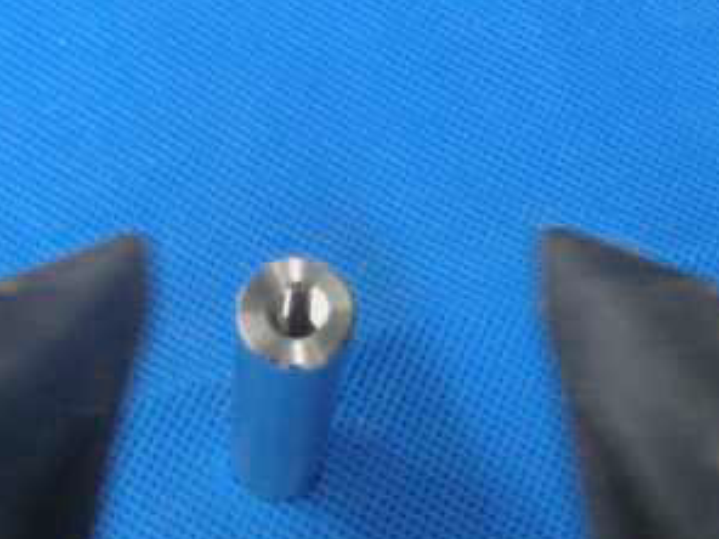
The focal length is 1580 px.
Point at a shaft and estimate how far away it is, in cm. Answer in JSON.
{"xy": [290, 379], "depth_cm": 15.4}
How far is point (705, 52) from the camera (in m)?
0.231
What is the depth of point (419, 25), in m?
0.229
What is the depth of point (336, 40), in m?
0.226
